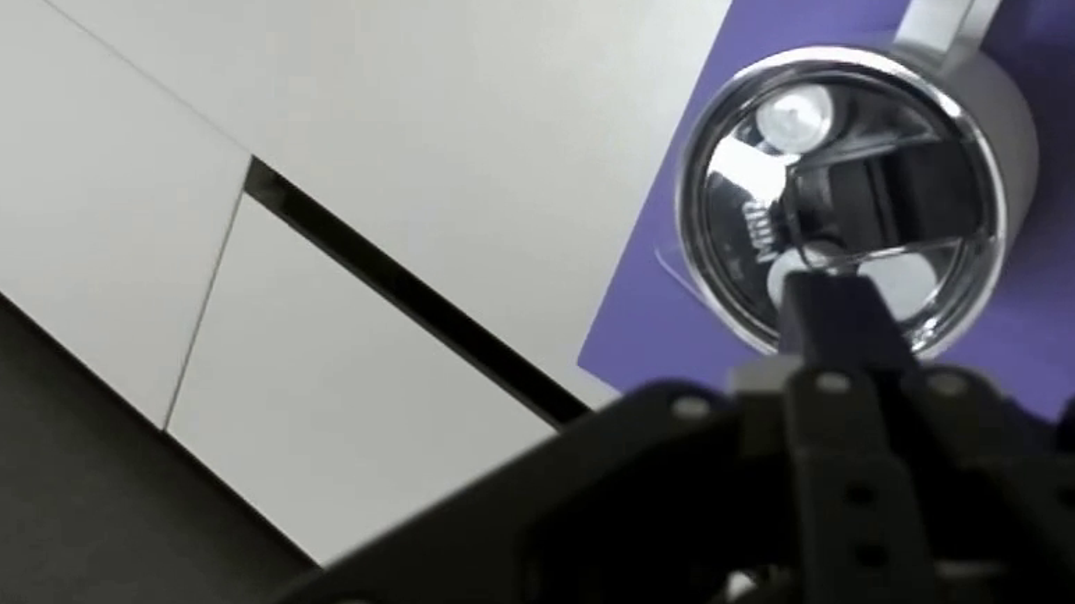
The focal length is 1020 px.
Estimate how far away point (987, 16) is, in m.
0.31
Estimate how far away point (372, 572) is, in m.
0.09
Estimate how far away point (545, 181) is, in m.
0.42
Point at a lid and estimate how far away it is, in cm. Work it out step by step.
Pixel: (840, 170)
Endpoints: (677, 194), (1003, 203)
Size in pixels = sqrt((1003 - 677)^2 + (203 - 194)^2) = 326 px
Actual size: about 8.4 cm
Distance from the camera = focal length * actual size / size in pixels = 1020 * 8.4 / 326 = 26.3 cm
